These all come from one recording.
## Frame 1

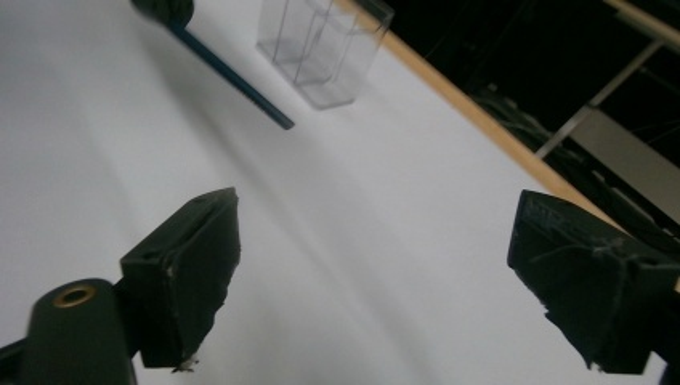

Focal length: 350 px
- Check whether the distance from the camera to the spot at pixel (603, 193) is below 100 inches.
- Yep
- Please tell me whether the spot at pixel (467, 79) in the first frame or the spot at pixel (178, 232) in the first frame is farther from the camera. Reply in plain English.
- The spot at pixel (467, 79) in the first frame, I'd say.
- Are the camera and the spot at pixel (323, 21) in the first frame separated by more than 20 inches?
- Nope
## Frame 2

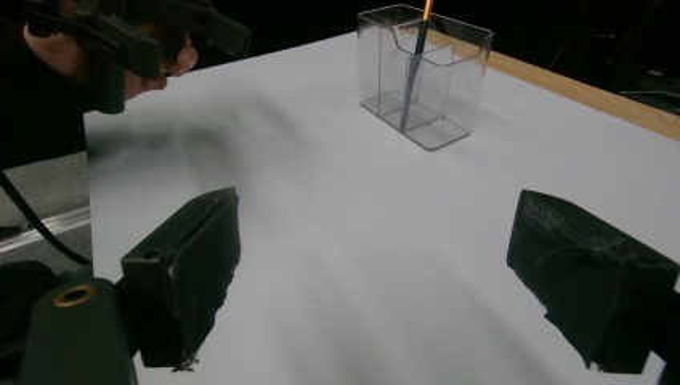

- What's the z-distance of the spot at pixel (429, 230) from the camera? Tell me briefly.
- Roughly 10.4 inches from the viewpoint.
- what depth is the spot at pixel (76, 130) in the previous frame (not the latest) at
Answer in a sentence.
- Its depth is about 9.7 inches.
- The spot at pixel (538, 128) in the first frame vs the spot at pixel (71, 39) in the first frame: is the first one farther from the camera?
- Yep
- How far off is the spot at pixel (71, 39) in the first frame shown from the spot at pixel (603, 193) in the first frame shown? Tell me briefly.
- Just about 85.9 inches.
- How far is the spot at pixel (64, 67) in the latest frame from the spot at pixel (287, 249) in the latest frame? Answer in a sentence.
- My estimate is 9.8 inches.
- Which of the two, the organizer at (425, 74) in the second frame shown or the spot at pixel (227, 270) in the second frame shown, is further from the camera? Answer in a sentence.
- I'd go with the organizer at (425, 74) in the second frame shown.
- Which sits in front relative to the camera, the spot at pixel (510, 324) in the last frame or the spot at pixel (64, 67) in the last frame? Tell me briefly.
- The spot at pixel (510, 324) in the last frame.
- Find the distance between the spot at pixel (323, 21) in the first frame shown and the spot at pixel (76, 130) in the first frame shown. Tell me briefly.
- Looks like 8.4 inches.
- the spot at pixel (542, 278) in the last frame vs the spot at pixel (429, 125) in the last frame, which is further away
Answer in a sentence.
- The spot at pixel (429, 125) in the last frame is deeper.
